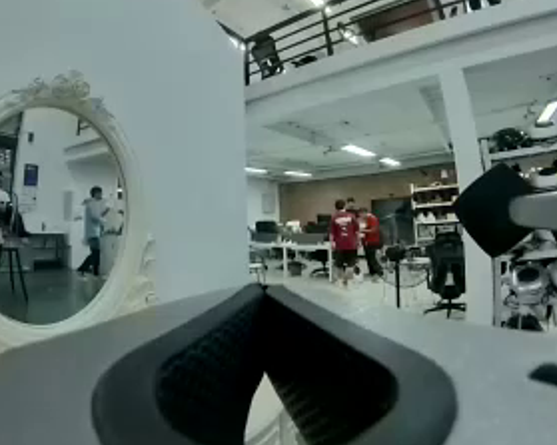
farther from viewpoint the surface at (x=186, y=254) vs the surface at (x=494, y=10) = surface at (x=494, y=10)
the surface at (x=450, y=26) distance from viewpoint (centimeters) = 224
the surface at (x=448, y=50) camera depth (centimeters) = 233
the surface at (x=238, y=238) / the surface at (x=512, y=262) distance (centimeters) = 245
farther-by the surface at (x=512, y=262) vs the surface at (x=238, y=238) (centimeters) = 105
